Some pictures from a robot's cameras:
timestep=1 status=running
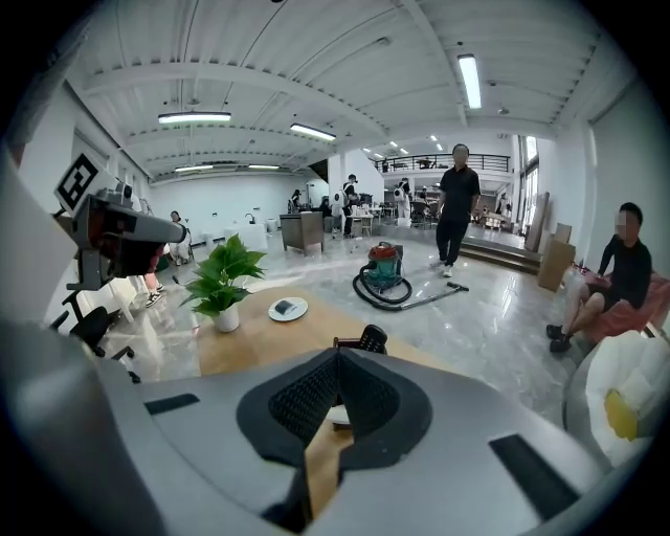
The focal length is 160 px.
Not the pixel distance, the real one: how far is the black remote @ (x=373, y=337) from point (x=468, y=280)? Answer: I get 7.1 feet.
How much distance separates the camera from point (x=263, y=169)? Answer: That's 16.4 feet.
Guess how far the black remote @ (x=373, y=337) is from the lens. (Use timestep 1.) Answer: About 0.9 feet from the camera.
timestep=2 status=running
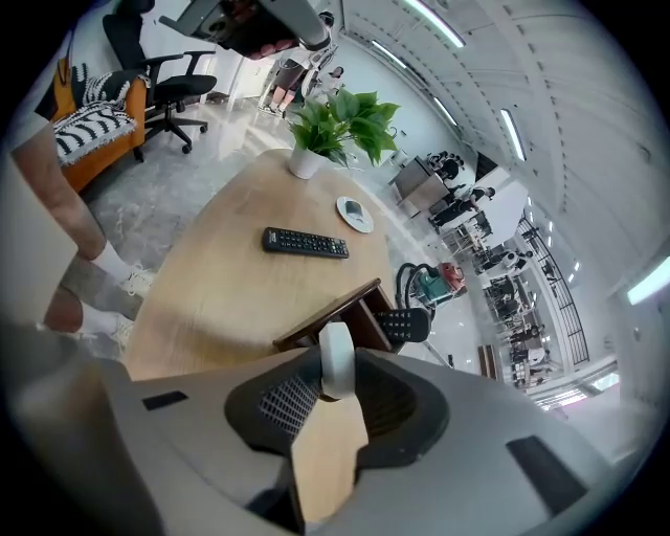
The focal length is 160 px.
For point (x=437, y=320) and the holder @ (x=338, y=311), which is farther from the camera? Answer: That's point (x=437, y=320).
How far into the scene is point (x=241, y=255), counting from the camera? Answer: Estimated at 0.8 feet.
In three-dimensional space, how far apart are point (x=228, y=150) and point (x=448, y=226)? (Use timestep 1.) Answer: roughly 18.7 feet
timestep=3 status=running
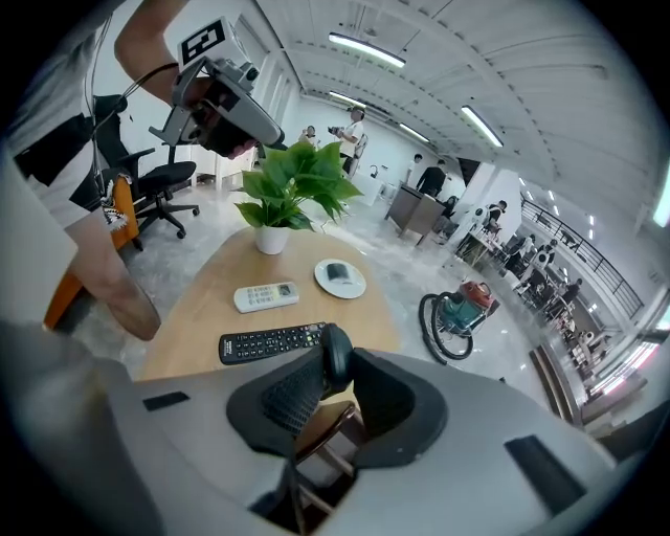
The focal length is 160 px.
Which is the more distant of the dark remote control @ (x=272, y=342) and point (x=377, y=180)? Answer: It would be point (x=377, y=180).
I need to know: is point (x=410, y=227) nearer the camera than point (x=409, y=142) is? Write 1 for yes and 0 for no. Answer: 1
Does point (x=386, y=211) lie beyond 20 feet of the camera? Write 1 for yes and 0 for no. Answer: 0
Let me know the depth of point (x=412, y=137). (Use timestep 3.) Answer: Its depth is about 13.6 feet.
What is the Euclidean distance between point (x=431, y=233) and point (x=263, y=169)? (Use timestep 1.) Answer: Close to 19.7 feet.
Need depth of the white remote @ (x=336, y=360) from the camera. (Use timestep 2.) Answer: Roughly 0.3 feet.
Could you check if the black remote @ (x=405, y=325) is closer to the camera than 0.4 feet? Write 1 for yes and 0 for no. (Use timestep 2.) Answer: 0
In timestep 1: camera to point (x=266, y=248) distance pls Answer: Looks like 11.6 feet.
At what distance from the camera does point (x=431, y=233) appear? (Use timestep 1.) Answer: 11.2 feet, roughly.
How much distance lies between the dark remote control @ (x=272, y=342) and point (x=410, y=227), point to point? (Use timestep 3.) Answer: The distance is about 8.2 feet.
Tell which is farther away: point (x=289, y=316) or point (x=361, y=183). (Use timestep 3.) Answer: The farther one is point (x=361, y=183).
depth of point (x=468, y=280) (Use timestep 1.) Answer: 5.6 feet.
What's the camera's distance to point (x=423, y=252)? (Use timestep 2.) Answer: About 7.0 feet from the camera.
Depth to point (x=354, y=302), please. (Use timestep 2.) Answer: Roughly 0.6 feet.
